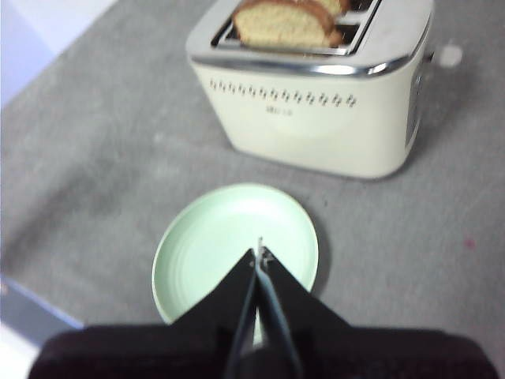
**If the image were rotated a full 360 degrees, which side would the toaster be on, left or right?
1: right
2: left**
1

**Which gripper side, left or right, should face the toaster for a sideways push, as the camera sees it?
1: left
2: right**
2

